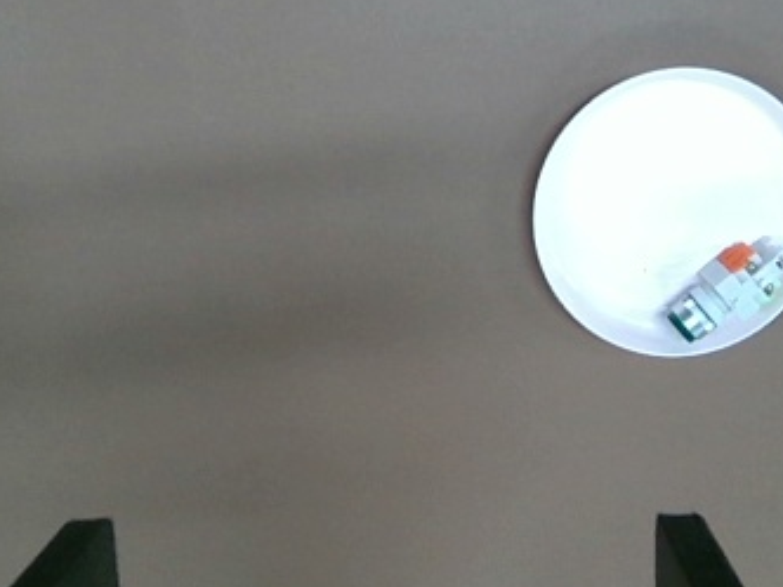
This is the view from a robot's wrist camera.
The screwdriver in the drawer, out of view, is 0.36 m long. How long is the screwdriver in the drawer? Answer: The screwdriver is 0.36 m long.
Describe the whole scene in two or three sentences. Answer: A round white plate sits at the right on a plain brownish-grey surface, partly cut off by the edge of the photo. A small device with grey, orange and metallic parts lies on it. Two dark gripper fingers show at the bottom corners, and the rest of the surface is empty.
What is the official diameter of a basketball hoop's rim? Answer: 18 inches (about 46 cm)
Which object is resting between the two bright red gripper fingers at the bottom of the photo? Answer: The gripper fingers are dark, not bright red, and nothing is between them.
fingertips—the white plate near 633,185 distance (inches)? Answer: 17.3 inches.
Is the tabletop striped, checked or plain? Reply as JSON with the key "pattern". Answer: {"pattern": "plain"}
